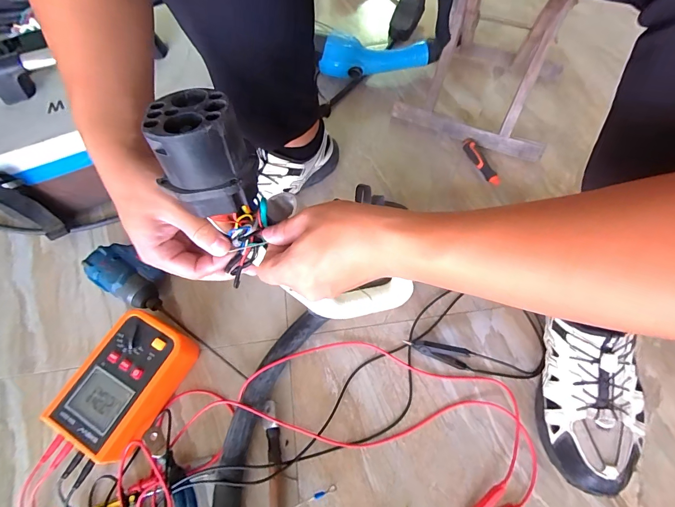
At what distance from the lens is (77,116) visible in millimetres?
285

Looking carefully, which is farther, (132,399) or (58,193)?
(58,193)

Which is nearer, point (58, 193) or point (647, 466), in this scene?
point (647, 466)

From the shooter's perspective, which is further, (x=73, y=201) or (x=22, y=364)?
(x=73, y=201)

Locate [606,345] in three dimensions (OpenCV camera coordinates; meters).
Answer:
(0.286, 0.098, 0.372)

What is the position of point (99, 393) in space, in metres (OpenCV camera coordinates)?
(-0.293, 0.173, 0.430)

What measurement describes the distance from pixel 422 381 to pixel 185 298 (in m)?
0.367

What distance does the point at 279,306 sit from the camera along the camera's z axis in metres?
0.524

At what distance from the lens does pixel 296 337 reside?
465mm

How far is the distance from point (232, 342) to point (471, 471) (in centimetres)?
35.1

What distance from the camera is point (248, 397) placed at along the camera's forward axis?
17.08 inches

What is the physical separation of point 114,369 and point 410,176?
52.1cm

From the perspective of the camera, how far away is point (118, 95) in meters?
0.297

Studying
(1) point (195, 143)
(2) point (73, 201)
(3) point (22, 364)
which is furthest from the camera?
(2) point (73, 201)

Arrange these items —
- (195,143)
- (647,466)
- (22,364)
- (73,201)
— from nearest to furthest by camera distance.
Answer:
(195,143) < (647,466) < (22,364) < (73,201)

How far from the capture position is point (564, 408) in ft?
1.299

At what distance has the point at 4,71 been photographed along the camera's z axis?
0.478 metres

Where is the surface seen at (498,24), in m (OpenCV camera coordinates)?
(0.346, -0.492, 0.749)

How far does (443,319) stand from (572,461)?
205 mm

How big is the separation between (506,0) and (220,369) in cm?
102.2

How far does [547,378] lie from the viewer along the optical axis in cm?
41.8

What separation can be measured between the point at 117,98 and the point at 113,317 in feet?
1.200

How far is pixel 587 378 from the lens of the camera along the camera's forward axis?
0.385 m
